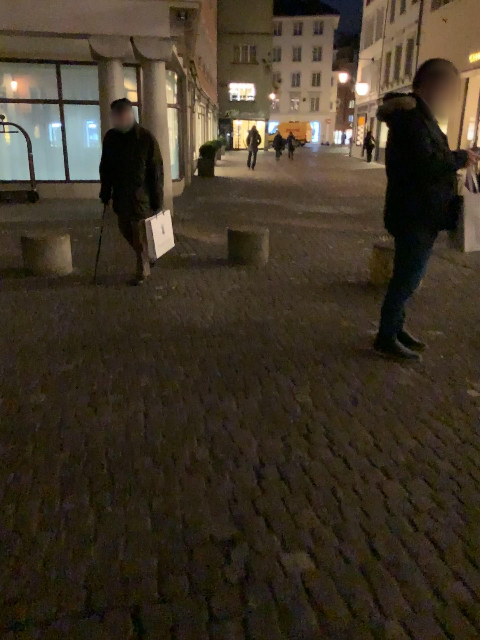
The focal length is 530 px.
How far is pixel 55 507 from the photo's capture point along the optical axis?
1970 mm

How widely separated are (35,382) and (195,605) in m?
1.87

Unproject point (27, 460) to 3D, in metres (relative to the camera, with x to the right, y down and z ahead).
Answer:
(-0.91, 0.63, 2.26)

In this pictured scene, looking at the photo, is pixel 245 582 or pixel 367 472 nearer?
pixel 245 582

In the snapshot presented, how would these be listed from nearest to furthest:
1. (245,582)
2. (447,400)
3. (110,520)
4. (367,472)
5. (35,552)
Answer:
1. (245,582)
2. (35,552)
3. (110,520)
4. (367,472)
5. (447,400)

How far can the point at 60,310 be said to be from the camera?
14.4 feet

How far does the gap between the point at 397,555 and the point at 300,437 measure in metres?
0.79

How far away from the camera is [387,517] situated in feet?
6.33

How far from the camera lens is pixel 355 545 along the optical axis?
1786mm

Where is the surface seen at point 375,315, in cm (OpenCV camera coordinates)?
(111, 2, 431)

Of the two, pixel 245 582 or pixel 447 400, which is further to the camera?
pixel 447 400

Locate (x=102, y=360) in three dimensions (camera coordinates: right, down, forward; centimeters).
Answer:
(-87, 30, 334)

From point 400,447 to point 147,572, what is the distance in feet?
4.16

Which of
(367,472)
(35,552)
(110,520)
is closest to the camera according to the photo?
(35,552)

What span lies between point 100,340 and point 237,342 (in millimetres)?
964

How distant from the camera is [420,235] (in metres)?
3.15

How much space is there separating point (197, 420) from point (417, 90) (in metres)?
2.27

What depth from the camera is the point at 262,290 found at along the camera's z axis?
4965mm

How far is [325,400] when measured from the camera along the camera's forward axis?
283cm

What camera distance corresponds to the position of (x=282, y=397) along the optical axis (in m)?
2.85

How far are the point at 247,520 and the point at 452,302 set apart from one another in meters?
3.30

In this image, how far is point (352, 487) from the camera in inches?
82.8
